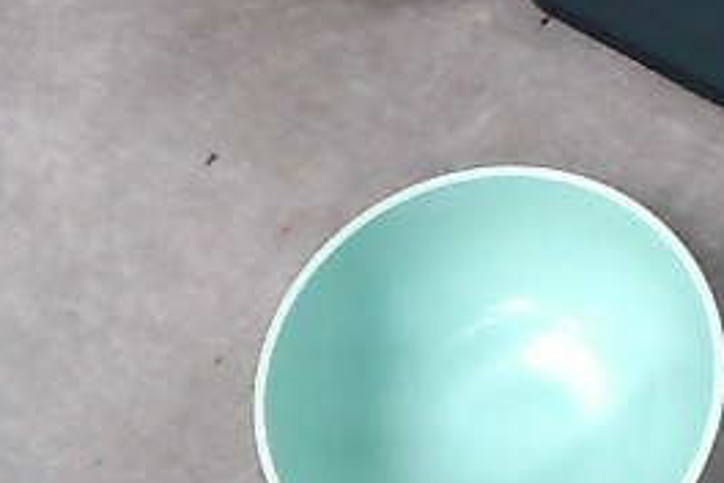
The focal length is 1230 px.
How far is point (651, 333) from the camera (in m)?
0.333
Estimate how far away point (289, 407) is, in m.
0.340
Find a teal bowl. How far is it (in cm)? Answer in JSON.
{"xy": [489, 380], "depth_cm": 36.5}
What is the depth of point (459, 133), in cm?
40.6
